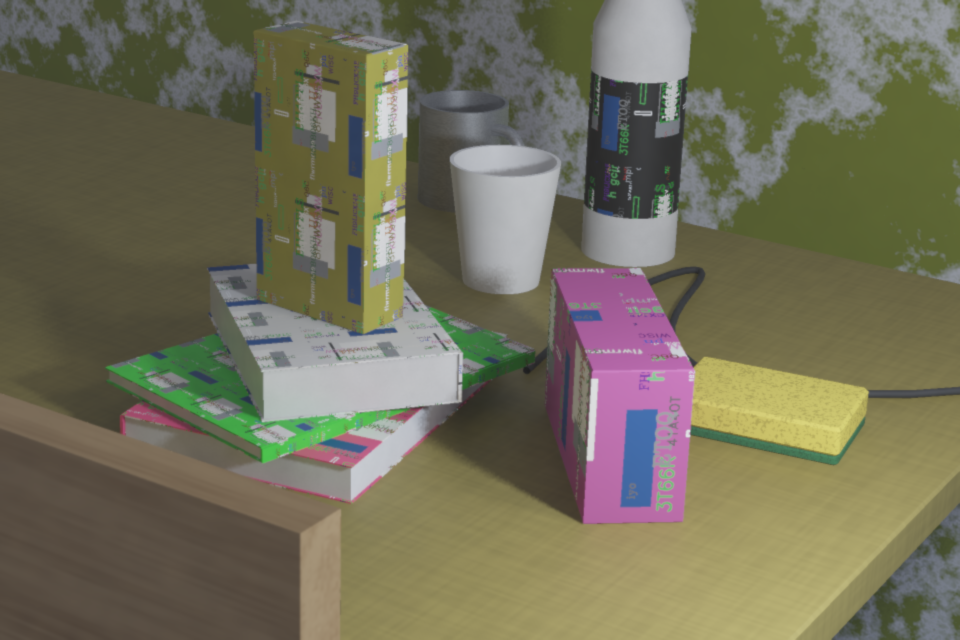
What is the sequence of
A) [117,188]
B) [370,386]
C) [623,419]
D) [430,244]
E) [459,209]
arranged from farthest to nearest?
[117,188]
[430,244]
[459,209]
[370,386]
[623,419]

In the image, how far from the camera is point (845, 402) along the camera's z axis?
1.227m

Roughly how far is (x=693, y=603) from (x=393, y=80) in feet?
1.187

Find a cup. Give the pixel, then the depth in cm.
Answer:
[503,214], 142.8 cm

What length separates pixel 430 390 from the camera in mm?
1179

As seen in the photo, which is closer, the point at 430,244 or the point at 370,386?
the point at 370,386

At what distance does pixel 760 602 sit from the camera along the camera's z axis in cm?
103.7

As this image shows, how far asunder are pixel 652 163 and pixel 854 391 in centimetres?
32.3

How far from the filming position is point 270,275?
1.230 m

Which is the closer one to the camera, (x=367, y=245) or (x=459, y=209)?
(x=367, y=245)

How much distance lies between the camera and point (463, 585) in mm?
1044

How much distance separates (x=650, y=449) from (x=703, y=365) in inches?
7.44

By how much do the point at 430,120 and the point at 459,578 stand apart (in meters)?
0.651

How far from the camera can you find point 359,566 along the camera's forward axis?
3.476ft

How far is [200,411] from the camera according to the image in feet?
3.810

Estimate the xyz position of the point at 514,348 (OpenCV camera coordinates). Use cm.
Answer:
(2.3, 1.9, 127.0)

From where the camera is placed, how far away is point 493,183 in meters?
1.417

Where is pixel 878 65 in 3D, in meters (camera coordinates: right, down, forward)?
(0.384, -0.245, 1.851)
